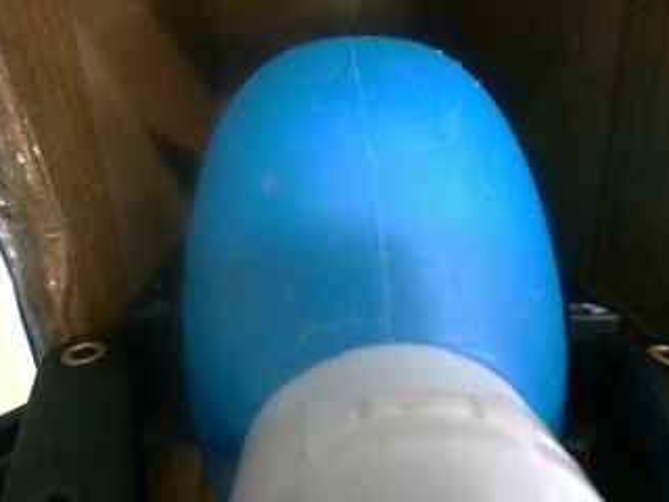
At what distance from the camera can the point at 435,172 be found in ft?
0.233

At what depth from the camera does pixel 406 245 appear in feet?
0.222

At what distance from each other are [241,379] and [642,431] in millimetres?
57

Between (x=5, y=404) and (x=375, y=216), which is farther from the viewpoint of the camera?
(x=5, y=404)

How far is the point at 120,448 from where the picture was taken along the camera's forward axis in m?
0.055

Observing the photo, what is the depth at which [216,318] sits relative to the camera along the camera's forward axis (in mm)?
71

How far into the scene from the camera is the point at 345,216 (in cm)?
6.8

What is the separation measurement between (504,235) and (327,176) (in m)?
0.029

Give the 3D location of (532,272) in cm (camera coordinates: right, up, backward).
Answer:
(3.1, -0.4, -7.4)

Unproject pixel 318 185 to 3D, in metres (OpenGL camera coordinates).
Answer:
(-0.002, 0.010, -0.069)

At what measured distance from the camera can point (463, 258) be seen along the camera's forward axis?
0.228 feet

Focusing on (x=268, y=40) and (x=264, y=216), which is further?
(x=268, y=40)

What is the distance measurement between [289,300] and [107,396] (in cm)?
2.9

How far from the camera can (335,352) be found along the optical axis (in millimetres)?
66

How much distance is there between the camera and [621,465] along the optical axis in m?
0.072

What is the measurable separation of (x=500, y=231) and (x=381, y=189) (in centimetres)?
2.0

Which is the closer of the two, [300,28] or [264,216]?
[264,216]
